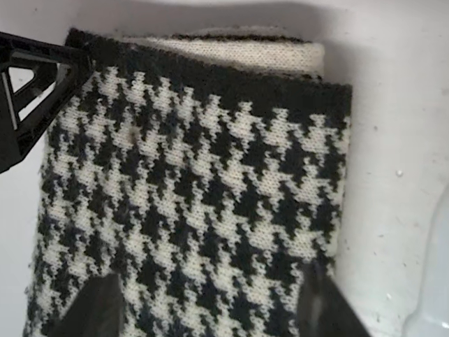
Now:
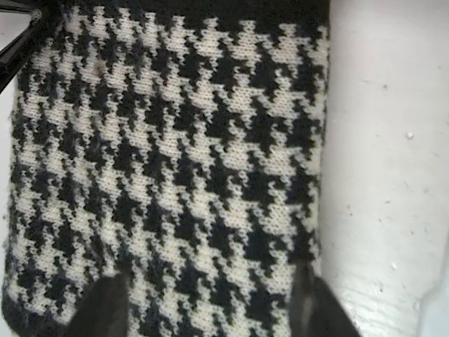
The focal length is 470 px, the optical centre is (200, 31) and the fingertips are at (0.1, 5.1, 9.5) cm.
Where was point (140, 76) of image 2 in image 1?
[172, 147]
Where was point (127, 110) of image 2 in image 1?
[157, 178]
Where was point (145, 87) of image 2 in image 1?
[176, 158]
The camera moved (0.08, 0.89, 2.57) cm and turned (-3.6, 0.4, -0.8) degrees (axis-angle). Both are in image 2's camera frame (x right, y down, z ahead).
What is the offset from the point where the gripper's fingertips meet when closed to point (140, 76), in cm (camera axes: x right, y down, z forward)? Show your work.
Match in image 1: (172, 147)
Lens distortion: small, but non-square pixels can throw off triangulation
Depth: about 25.4 cm
Right of the camera = (x - centre x) * depth / focal length = (140 - 200) * 25.4 / 470 = -3.2 cm
Down from the camera = (y - centre y) * depth / focal length = (76 - 31) * 25.4 / 470 = 2.4 cm
Offset = (right, down, depth) - fingertips = (-3.2, 2.4, 25.4) - (0.1, 5.1, 9.5) = (-3.3, -2.7, 15.9) cm
Between the fingers? no
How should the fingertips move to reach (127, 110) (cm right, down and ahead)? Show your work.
Match in image 1: (157, 178)
Lens distortion: small, but non-square pixels can throw off triangulation
Depth: about 25.7 cm
Right of the camera: about -4.0 cm
Down from the camera: about 4.0 cm
Offset = (right, down, depth) - fingertips = (-4.0, 4.0, 25.7) - (0.1, 5.1, 9.5) = (-4.1, -1.1, 16.2) cm
Between the fingers? no
